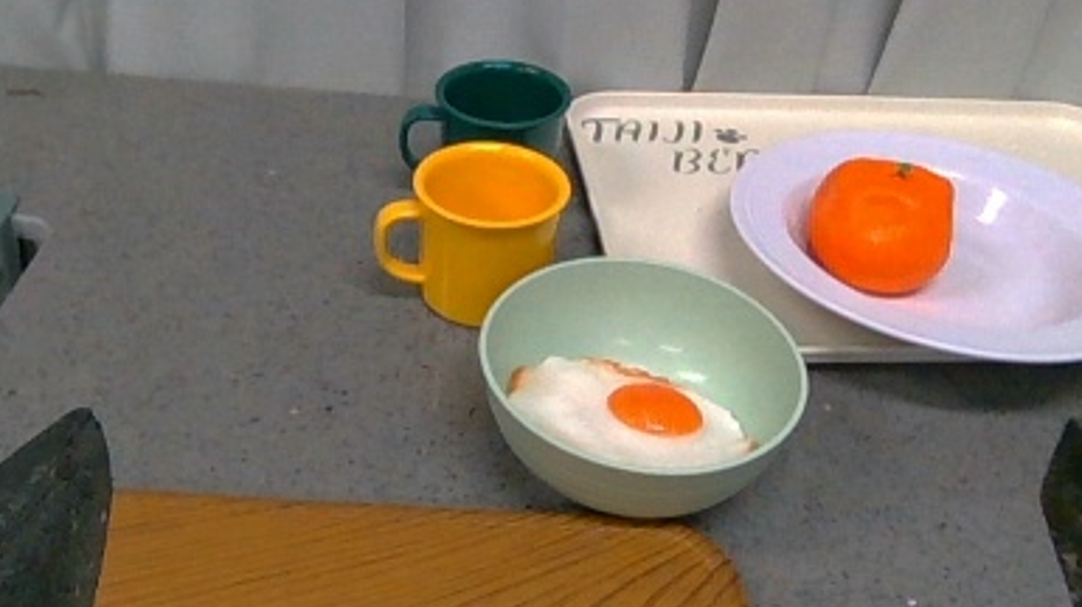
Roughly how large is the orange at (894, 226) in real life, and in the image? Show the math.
Actual size ≈ 6.9 cm
Edges: (810, 226), (951, 226)
Size in pixels = 951 - 810 = 141 px
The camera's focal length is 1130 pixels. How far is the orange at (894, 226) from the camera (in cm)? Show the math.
Depth = focal length · actual size / size in pixels = 1130 · 6.9 / 141 = 55.3 cm
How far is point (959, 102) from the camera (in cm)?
75.7
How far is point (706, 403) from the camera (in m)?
0.492
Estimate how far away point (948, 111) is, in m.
0.756
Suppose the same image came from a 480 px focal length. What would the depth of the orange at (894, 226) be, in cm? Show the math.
Depth = focal length · actual size / size in pixels = 480 · 6.9 / 141 = 23.5 cm
